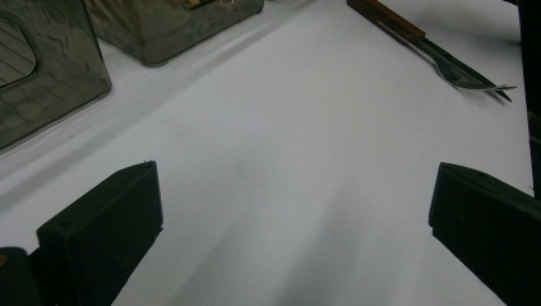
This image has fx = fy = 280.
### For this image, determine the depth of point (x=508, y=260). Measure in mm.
64

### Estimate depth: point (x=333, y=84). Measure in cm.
22.2

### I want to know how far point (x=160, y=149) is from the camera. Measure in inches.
6.2

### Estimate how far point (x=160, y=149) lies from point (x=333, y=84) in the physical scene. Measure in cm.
14.1

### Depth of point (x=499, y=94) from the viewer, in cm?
24.2

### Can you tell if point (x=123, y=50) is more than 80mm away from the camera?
yes

